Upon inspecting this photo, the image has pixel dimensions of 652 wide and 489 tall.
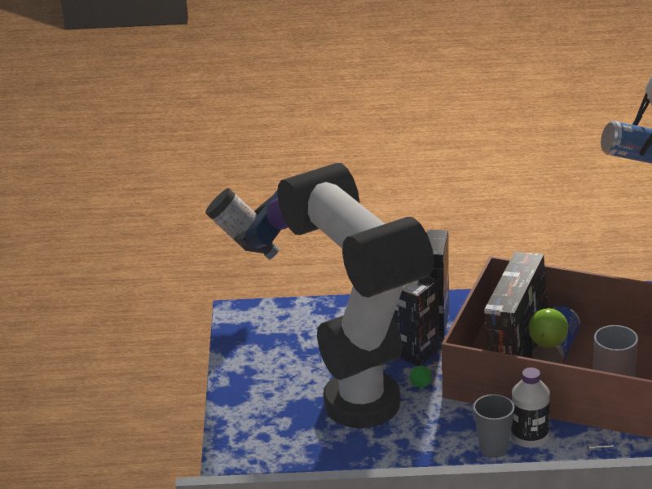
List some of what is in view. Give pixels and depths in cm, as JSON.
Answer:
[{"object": "mug", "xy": [615, 350], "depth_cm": 315.1}, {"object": "ball", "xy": [420, 376], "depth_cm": 323.8}]

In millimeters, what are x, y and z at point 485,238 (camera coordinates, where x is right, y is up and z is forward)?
(454, 17, 5087)

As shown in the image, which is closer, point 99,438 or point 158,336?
point 99,438

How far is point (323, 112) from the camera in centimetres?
576.5

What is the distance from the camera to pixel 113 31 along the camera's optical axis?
6350 millimetres

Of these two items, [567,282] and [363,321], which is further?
[567,282]

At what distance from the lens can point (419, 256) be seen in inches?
114.21

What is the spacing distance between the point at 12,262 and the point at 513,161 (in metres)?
1.536

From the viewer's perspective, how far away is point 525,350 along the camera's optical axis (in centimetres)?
325.7

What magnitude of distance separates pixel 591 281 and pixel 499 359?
309 millimetres

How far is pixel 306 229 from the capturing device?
125.88 inches

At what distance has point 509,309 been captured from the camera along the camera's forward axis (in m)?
3.177

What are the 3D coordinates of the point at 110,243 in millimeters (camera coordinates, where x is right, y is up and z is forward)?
(-622, 4, 5157)

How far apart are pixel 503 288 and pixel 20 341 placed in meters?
1.909

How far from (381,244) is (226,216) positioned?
24.66 inches

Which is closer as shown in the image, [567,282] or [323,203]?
[323,203]

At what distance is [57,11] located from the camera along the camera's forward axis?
21.360 ft

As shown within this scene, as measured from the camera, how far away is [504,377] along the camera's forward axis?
3159mm
